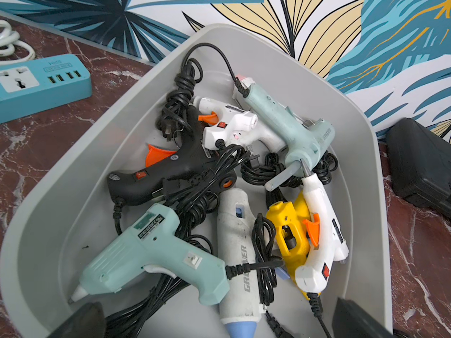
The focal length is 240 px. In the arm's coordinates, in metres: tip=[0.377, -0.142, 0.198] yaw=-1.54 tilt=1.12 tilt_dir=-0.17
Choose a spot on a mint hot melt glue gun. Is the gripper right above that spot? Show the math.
Mint hot melt glue gun: pixel (147, 249)
Where the gripper would land: (145, 337)
Offset right in the image ≈ -0.016 m
Offset up in the image ≈ 0.062 m
Image right, in the arm's axes = (cos(yaw), sin(yaw)) = (cos(-1.54), sin(-1.54)) = (0.031, -1.000)
Image up, in the arm's axes = (-sin(yaw), cos(yaw)) = (1.000, 0.031)
Move = offset right × image right + offset up × image up = -0.016 × (0.031, -1.000) + 0.062 × (1.000, 0.031) = (0.062, 0.018) m
Goal = tip + move = (0.377, -0.142) + (0.062, 0.018) = (0.439, -0.124) m
Length of the move = √(0.062² + 0.018²) = 0.065 m
Lined up (within 0.02 m)? 0.065 ≥ 0.02, so no
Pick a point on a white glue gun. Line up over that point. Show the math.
White glue gun: pixel (241, 122)
Where the gripper would land: (145, 337)
Offset right in the image ≈ 0.082 m
Offset up in the image ≈ 0.238 m
Image right, in the arm's axes = (cos(yaw), sin(yaw)) = (cos(-1.54), sin(-1.54)) = (0.031, -1.000)
Image up, in the arm's axes = (-sin(yaw), cos(yaw)) = (1.000, 0.031)
Move = offset right × image right + offset up × image up = 0.082 × (0.031, -1.000) + 0.238 × (1.000, 0.031) = (0.241, -0.075) m
Goal = tip + move = (0.377, -0.142) + (0.241, -0.075) = (0.618, -0.217) m
Length of the move = √(0.241² + (-0.075)²) = 0.252 m
Already lined up (within 0.02 m)? 0.252 ≥ 0.02, so no
